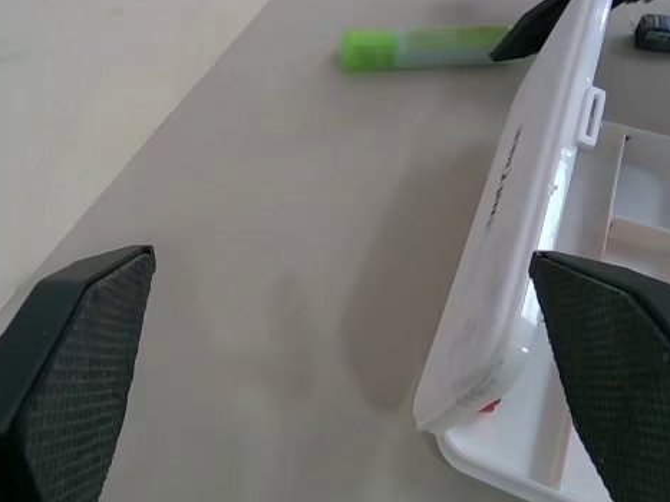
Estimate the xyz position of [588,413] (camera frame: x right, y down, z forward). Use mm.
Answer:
(37, 24, 85)

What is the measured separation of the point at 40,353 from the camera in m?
0.062

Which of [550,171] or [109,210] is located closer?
[550,171]

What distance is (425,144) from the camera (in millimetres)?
300

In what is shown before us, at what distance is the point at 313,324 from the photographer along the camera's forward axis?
251 millimetres

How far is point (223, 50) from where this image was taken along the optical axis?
345 mm

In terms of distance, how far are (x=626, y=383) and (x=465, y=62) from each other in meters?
0.282

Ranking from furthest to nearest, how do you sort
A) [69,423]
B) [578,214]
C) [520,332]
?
1. [578,214]
2. [520,332]
3. [69,423]

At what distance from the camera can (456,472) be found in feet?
0.713

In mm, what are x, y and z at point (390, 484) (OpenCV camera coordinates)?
(21, 87, 215)

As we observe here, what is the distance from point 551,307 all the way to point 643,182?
0.731 feet

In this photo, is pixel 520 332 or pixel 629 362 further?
pixel 520 332

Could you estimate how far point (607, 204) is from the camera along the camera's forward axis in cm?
28.0

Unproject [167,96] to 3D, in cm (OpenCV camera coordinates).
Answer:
(-10.0, -9.2, 32.8)

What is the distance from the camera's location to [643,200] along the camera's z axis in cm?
28.1

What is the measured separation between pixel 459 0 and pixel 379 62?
0.253ft

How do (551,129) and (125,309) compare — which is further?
(551,129)

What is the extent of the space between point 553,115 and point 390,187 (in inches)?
4.80

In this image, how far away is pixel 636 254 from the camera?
0.269 metres

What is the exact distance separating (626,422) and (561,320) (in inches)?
0.88

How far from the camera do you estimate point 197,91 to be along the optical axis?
0.330m

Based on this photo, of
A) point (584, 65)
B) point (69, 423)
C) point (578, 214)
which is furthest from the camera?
point (578, 214)

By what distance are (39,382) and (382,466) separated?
0.179m
